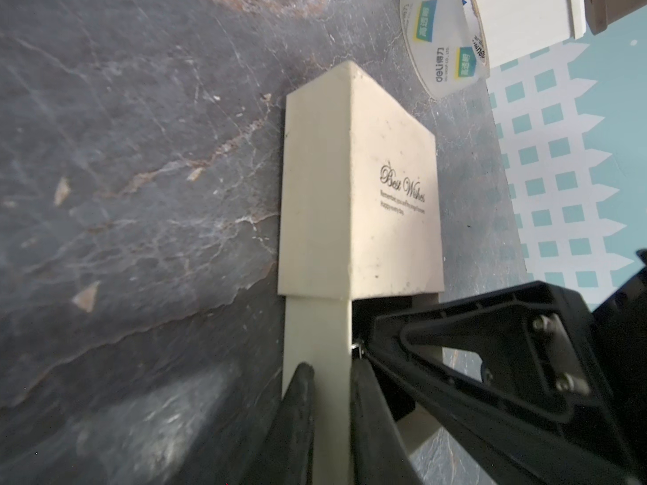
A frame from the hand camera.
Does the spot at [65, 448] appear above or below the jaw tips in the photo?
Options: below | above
below
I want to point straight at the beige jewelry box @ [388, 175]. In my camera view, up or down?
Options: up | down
up
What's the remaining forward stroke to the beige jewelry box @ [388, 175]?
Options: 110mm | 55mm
55mm
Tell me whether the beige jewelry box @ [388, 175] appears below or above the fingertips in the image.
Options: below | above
above
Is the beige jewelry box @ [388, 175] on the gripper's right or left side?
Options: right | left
right
